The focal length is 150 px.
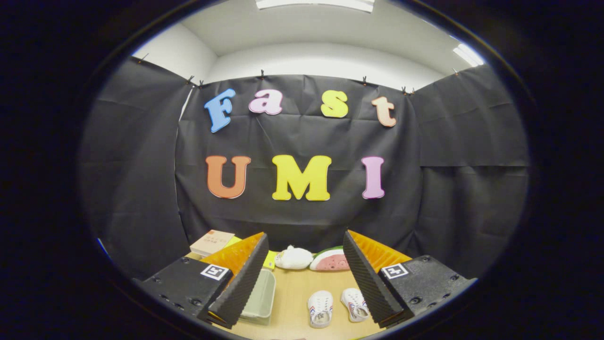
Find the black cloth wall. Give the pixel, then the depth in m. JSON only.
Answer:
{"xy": [302, 142], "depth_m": 0.843}

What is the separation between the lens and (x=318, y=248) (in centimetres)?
84.2

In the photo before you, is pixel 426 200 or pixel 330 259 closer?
pixel 330 259

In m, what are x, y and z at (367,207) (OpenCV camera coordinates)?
(0.379, 0.238, 0.866)

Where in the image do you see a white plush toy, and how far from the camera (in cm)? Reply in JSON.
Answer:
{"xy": [294, 258], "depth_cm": 57.4}

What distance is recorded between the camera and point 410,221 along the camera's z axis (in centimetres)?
87.7

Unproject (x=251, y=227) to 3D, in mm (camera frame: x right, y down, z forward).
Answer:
(-330, 373, 815)

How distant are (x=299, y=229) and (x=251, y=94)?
102.6 centimetres

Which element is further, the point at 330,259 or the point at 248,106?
the point at 248,106

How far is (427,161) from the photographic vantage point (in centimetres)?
84.3

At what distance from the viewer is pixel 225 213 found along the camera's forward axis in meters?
0.802

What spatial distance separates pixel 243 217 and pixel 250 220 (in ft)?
0.155

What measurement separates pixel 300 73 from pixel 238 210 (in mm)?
1144

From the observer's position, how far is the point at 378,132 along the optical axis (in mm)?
891

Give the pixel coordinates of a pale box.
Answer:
(260, 297)

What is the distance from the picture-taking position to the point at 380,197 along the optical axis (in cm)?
87.1

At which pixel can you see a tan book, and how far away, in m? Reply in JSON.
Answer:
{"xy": [211, 242], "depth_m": 0.540}

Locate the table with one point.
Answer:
[293, 302]

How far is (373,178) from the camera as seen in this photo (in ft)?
2.846

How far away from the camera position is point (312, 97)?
0.856 meters

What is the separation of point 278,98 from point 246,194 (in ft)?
2.271

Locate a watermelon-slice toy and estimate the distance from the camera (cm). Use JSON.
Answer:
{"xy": [331, 261], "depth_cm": 56.4}
